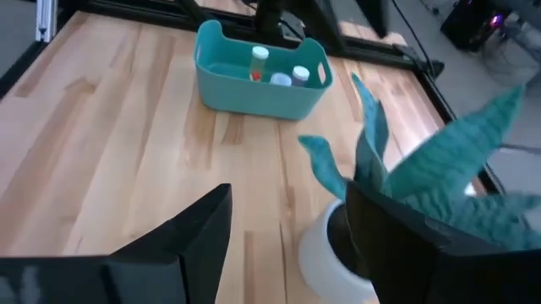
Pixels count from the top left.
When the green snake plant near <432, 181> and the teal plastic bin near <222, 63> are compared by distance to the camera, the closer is the green snake plant.
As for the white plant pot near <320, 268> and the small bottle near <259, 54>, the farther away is the small bottle.
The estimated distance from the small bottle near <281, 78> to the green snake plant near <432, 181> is 25.7 cm.
